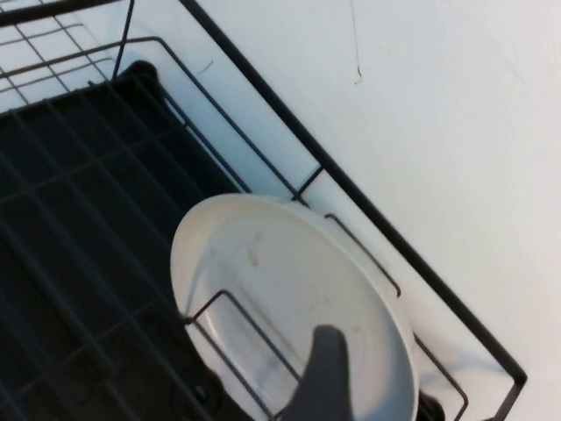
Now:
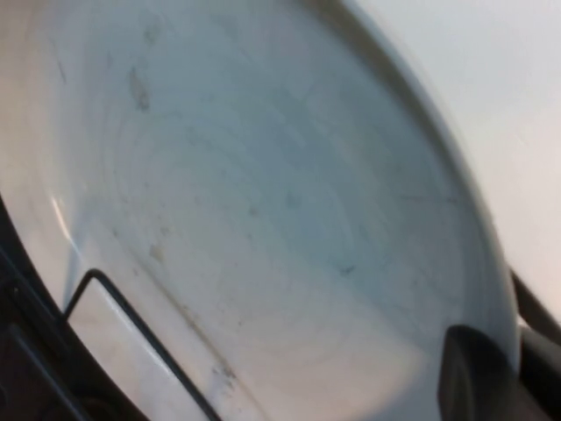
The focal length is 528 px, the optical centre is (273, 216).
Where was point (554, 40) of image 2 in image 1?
[473, 165]
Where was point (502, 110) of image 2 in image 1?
[449, 201]
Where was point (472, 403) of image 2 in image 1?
on the gripper
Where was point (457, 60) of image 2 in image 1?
[422, 171]
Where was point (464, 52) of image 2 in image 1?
[425, 167]
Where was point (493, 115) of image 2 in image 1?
[444, 203]
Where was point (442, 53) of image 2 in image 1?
[413, 166]
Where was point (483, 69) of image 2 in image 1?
[437, 177]
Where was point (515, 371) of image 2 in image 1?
on the gripper
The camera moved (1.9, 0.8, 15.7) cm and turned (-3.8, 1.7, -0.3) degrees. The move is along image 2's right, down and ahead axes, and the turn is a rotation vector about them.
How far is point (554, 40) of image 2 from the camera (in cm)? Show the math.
Match in image 1: (473, 165)
Lens distortion: small
Without the rotation = (473, 165) rotated by (3.8, -1.7, 0.3) degrees = (457, 131)
Shift in x = 457 - 554 = -97 px
Pixels from centre = 457 - 273 = 184 px
Depth = (focal length * move right - pixels from centre * move ahead) / shift = (528 * 1.9 - 184 * 15.7) / (-97) = (1003.2 - 2888.8) / (-97) = -1885.6 / (-97) = 19.4 cm
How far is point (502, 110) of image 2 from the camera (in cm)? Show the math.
Match in image 1: (449, 201)
Lens distortion: small
Without the rotation = (449, 201) rotated by (3.8, -1.7, 0.3) degrees = (433, 167)
Shift in x = 433 - 502 = -69 px
Pixels from centre = 433 - 273 = 160 px
Depth = (focal length * move right - pixels from centre * move ahead) / shift = (528 * 1.9 - 160 * 15.7) / (-69) = (1003.2 - 2512) / (-69) = -1508.8 / (-69) = 21.9 cm
